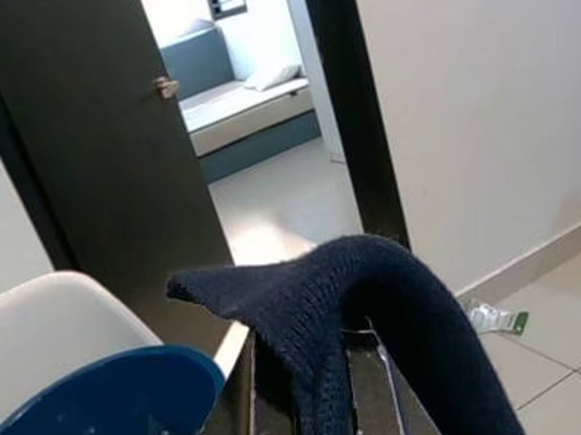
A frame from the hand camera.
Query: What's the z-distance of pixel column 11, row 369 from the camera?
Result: about 76.1 cm
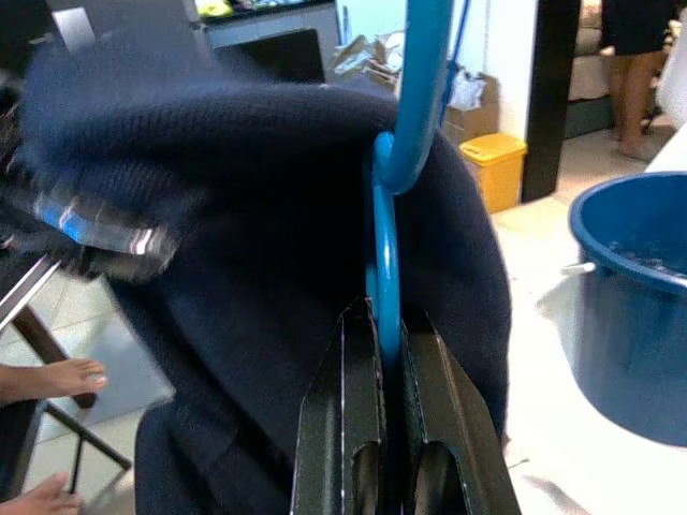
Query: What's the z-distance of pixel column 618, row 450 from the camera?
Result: about 58.6 cm
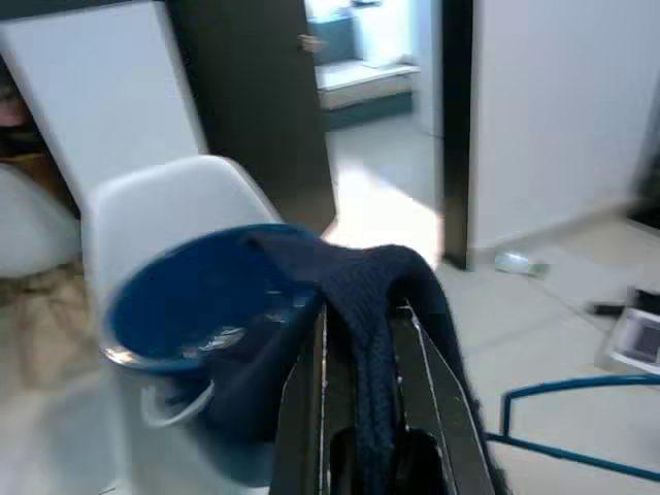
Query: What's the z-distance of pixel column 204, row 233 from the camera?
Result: about 75.1 cm
